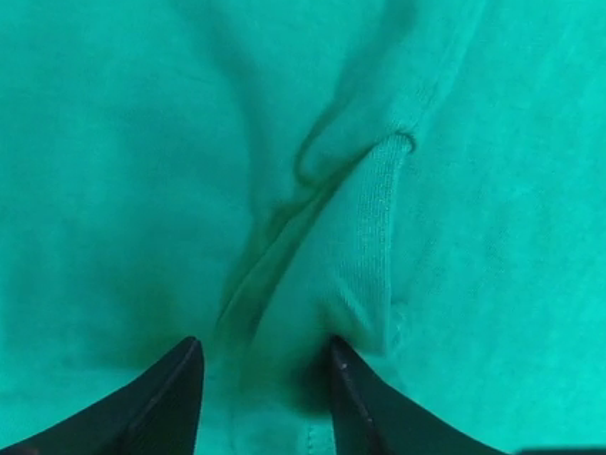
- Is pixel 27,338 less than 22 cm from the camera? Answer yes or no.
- yes
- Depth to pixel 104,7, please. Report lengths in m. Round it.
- 0.12 m
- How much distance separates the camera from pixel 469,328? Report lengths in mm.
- 167 mm
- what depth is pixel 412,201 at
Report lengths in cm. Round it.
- 15 cm
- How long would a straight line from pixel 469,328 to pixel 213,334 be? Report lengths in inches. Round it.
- 3 in
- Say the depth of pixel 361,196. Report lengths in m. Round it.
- 0.14 m
